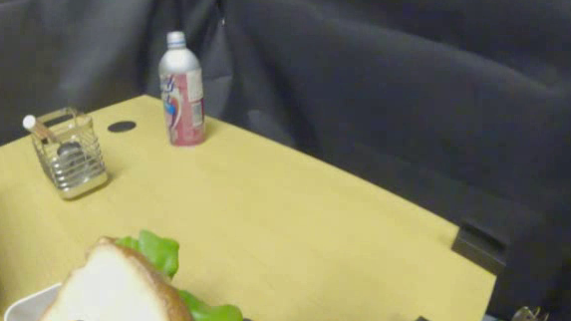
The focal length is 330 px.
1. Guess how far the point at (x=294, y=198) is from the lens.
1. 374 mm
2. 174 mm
1
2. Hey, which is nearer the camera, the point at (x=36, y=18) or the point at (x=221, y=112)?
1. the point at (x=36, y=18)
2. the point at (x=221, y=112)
1
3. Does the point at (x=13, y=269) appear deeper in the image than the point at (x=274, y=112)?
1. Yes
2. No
2
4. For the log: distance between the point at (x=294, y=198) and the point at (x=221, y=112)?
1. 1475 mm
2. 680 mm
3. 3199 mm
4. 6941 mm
2
